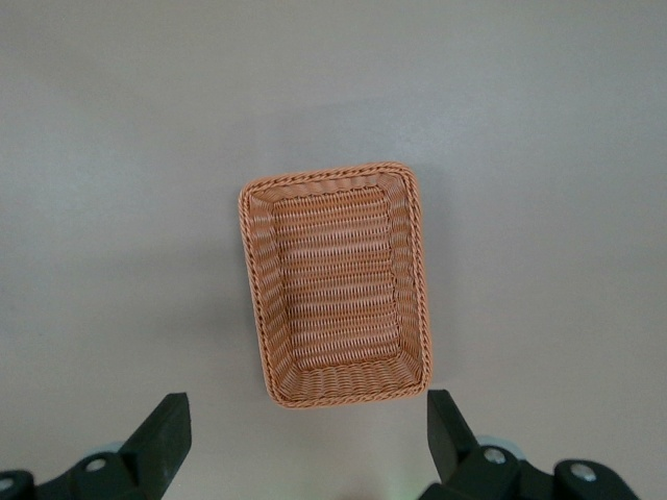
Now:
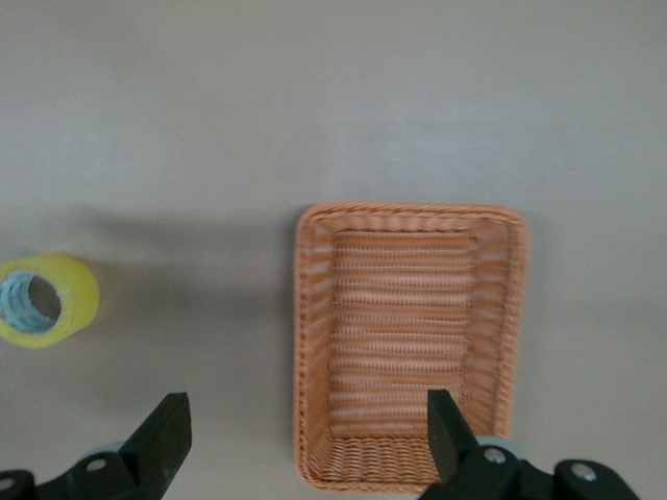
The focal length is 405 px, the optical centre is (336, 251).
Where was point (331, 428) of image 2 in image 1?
[297, 363]
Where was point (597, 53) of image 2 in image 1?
[459, 30]
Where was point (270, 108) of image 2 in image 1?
[207, 112]
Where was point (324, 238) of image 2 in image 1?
[262, 208]
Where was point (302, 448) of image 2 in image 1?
[271, 377]
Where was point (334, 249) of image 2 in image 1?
[272, 217]
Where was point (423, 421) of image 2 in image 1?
[370, 347]
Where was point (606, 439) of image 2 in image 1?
[520, 342]
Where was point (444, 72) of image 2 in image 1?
[339, 62]
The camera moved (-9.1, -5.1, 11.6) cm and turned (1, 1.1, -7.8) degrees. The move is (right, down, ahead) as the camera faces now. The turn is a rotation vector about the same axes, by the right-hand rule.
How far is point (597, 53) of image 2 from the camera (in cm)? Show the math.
Match in image 1: (459, 30)
Lens distortion: small
Corrected for the turn = (459, 30) rotated by (-1, -1.1, 7.8) degrees = (477, 58)
Parallax in x = 477 - 597 = -120 px
Pixels from centre = 477 - 336 = 141 px
Depth = (focal length × move right - pixels from centre × move ahead) / parallax = (405 × (-9.1) - 141 × 11.6) / (-120) = (-3685.5 - 1635.6) / (-120) = -5321.1 / (-120) = 44.3 cm
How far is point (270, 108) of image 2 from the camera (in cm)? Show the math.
Match in image 1: (207, 112)
Lens distortion: small
Corrected for the turn = (207, 112) rotated by (-1, -1.1, 7.8) degrees = (219, 102)
Parallax in x = 219 - 270 = -51 px
Pixels from centre = 219 - 336 = -117 px
Depth = (focal length × move right - pixels from centre × move ahead) / parallax = (405 × (-9.1) - (-117) × 11.6) / (-51) = (-3685.5 - (-1357.2)) / (-51) = -2328.3 / (-51) = 45.7 cm
